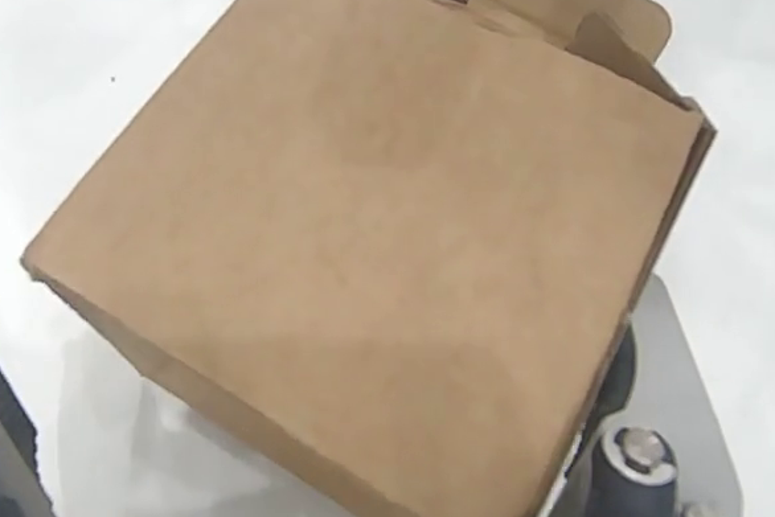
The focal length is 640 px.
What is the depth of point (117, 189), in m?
0.10
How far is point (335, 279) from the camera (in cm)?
9.1
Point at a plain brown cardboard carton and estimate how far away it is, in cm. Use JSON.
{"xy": [384, 226], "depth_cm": 9.4}
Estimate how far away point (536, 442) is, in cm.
8.6
